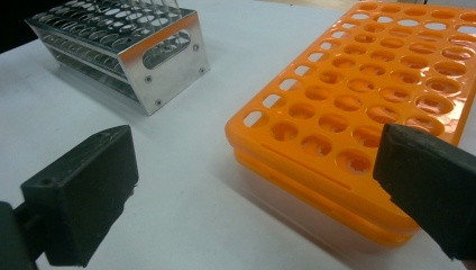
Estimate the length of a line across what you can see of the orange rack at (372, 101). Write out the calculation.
True size ≈ 12.7 cm
Edges: (301, 55), (456, 144)
Size in pixels = √((456 − 301)² + (144 − 55)²) = 179 px
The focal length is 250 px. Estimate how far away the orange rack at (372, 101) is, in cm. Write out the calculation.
Depth = focal length × true size ÷ size in pixels = 250 × 12.7 ÷ 179 = 17.7 cm
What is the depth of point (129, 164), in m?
0.082
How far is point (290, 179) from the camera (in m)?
0.153
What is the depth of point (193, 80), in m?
0.297
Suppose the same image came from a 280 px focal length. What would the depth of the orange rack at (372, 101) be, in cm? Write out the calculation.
Depth = focal length × true size ÷ size in pixels = 280 × 12.7 ÷ 179 = 19.9 cm
